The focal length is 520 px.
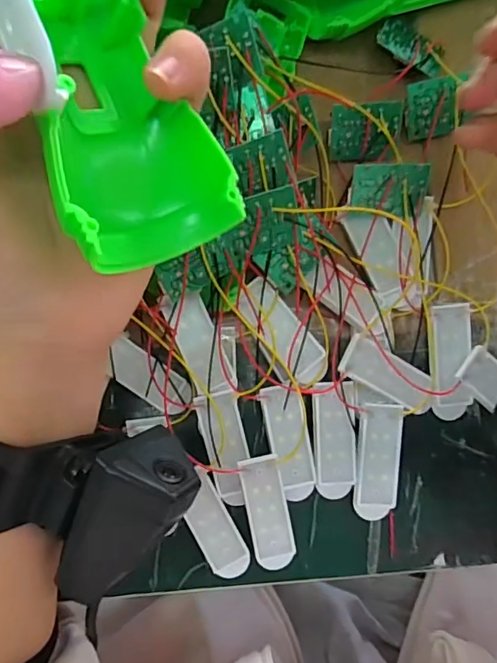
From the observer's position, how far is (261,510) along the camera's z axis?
0.811ft

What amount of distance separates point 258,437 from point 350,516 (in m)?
0.061

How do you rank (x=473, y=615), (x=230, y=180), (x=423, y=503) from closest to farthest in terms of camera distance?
1. (x=230, y=180)
2. (x=423, y=503)
3. (x=473, y=615)

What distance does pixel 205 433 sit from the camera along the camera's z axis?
24.6 cm

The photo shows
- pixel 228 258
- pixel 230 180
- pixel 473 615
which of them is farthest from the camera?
pixel 473 615

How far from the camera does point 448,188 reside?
0.282 metres

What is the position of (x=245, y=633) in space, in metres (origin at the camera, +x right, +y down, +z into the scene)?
(-0.002, 0.199, 0.327)

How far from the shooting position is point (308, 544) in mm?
256

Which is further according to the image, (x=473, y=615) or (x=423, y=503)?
(x=473, y=615)

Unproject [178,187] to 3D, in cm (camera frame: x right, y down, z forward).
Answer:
(-2.0, -4.0, 14.8)

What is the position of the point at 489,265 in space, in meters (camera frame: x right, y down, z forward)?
(0.122, -0.033, 0.277)

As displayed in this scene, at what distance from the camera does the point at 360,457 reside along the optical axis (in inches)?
10.15

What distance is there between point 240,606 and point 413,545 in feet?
0.486

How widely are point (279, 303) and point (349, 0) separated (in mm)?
169

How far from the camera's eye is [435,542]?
0.263 meters

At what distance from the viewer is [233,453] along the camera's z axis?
0.810 feet

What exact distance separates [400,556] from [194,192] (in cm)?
20.9

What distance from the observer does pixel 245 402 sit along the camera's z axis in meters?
0.264

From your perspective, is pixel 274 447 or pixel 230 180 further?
pixel 274 447

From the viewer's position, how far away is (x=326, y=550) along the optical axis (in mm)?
256

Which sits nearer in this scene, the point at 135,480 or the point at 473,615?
the point at 135,480

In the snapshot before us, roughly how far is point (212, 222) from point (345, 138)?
0.154 m

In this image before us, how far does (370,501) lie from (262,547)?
5.8cm
